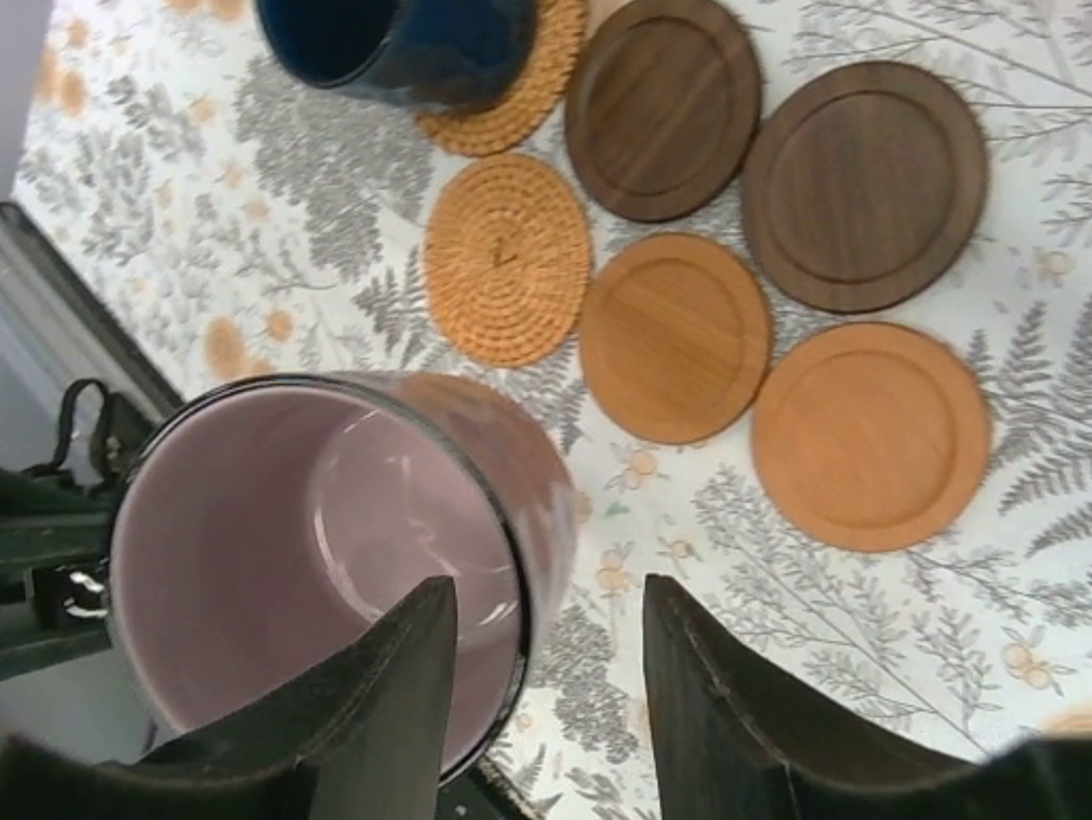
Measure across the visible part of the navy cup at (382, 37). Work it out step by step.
True span ≈ 11.2 cm
Opposite edges: (265, 37), (533, 37)
Span in the image = 533 − 265 = 268 px
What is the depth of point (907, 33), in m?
0.30
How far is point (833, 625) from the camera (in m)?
0.35
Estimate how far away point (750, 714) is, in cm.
8.4
